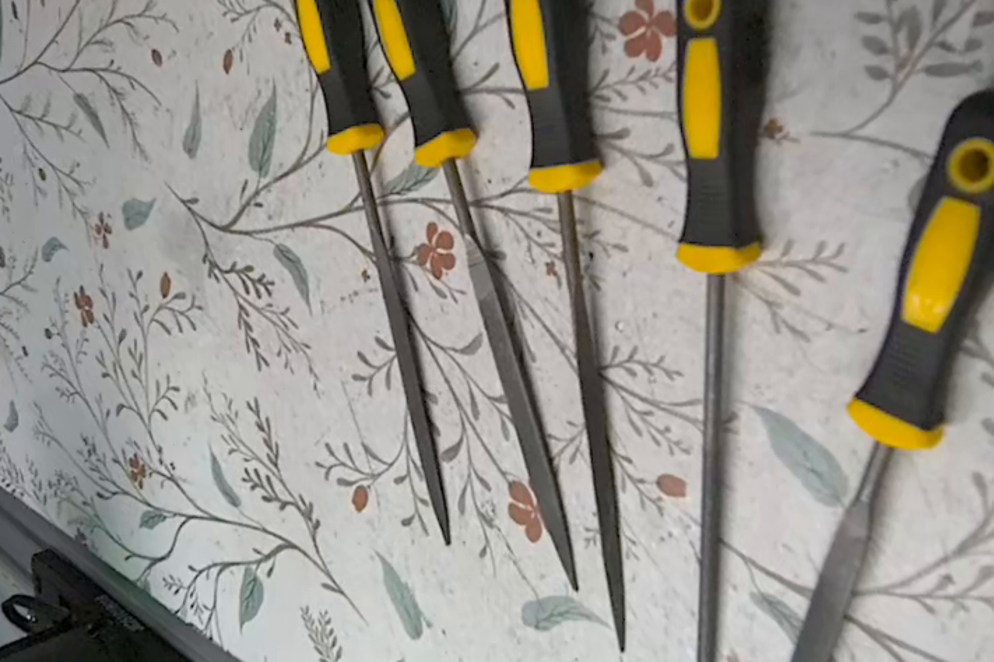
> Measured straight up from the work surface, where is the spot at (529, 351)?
0.0 centimetres.
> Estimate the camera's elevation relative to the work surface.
18.8 centimetres.
